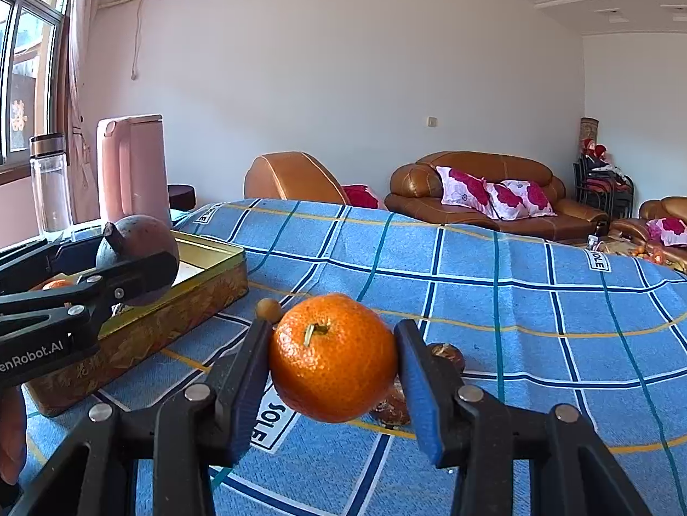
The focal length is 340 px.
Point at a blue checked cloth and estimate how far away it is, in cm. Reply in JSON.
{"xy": [587, 355], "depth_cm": 24.5}
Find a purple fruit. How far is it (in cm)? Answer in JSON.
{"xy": [136, 236], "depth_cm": 15.4}
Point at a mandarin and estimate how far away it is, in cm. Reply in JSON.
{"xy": [331, 349], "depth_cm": 9.6}
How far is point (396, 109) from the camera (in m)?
2.71
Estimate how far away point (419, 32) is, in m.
2.54
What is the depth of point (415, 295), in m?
0.38
